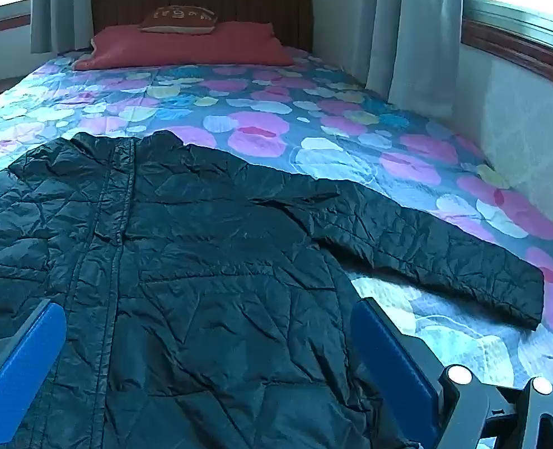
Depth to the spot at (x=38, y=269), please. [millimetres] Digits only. 295
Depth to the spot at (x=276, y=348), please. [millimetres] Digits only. 273
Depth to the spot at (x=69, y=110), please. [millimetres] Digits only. 772
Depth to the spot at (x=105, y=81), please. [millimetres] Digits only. 1061
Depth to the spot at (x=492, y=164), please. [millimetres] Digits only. 730
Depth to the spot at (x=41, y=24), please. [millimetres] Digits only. 1283
